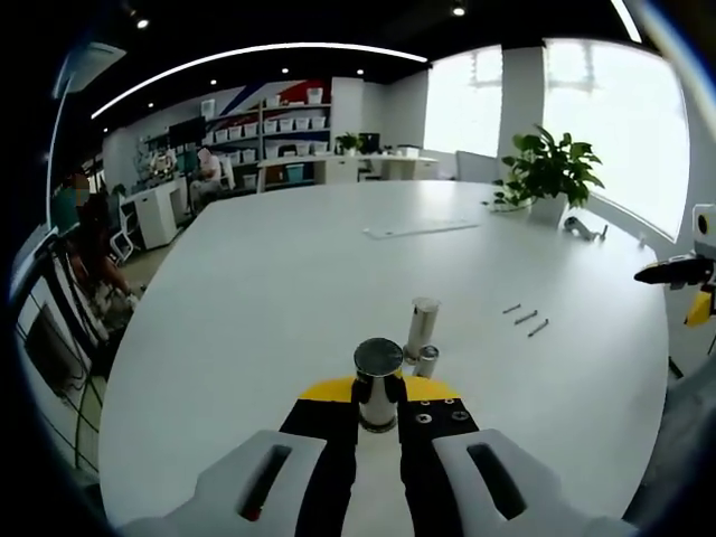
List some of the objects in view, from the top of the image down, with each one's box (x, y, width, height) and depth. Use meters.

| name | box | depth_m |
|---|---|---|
| white storage bin | [307, 87, 16, 17] | 3.678 |
| white storage bin | [311, 116, 15, 14] | 4.032 |
| white storage bin | [280, 117, 14, 15] | 3.805 |
| white storage bin | [264, 120, 13, 14] | 3.724 |
| white storage bin | [243, 122, 14, 16] | 3.612 |
| green potted plant | [493, 125, 111, 101] | 0.608 |
| white storage bin | [215, 129, 13, 14] | 3.417 |
| green potted plant | [337, 132, 25, 25] | 2.840 |
| white storage bin | [265, 145, 14, 14] | 4.044 |
| white storage bin | [241, 149, 15, 14] | 3.866 |

